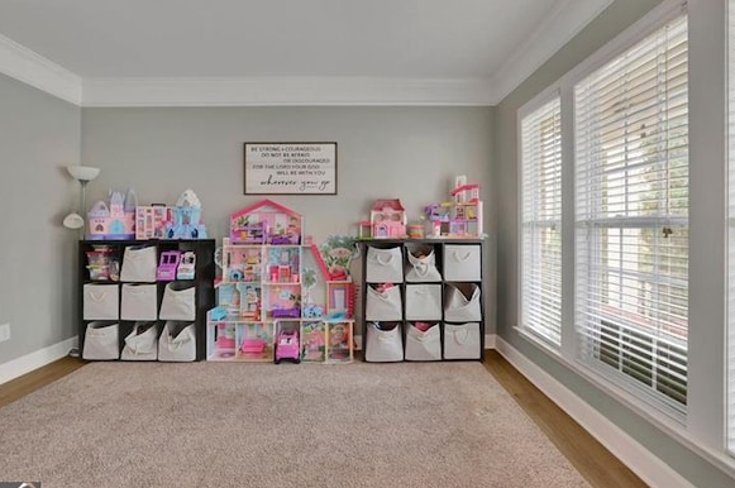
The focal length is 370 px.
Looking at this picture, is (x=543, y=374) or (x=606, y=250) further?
(x=543, y=374)

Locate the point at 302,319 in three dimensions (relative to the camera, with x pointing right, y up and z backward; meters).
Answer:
(-0.55, -0.64, -3.18)

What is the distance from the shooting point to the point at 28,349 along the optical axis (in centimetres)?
292

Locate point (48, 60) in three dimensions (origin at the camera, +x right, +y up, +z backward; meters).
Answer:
(-2.54, 1.47, -2.94)

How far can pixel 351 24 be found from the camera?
243 cm

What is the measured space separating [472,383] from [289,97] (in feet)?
9.28

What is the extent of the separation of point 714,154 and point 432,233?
2075 mm

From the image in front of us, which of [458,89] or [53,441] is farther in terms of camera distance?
[458,89]

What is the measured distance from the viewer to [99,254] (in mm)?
3169

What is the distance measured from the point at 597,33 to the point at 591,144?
586mm

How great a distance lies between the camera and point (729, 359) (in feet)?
4.32

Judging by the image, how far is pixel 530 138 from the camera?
285 centimetres

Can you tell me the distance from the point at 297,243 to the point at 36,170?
211cm

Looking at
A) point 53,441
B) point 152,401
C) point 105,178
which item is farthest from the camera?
point 105,178

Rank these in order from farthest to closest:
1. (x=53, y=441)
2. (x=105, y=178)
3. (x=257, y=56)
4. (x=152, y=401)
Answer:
(x=105, y=178) → (x=257, y=56) → (x=152, y=401) → (x=53, y=441)

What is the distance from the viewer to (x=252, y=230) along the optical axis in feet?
10.9

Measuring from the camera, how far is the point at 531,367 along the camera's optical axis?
107 inches

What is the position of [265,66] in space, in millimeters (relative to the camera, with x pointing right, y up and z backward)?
(-853, 1480, -3078)

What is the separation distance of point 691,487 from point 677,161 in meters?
1.28

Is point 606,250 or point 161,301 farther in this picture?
point 161,301

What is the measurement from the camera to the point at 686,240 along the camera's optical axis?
1.52 m

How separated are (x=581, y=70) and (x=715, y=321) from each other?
1.47 metres

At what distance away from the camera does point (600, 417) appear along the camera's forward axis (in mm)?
1965
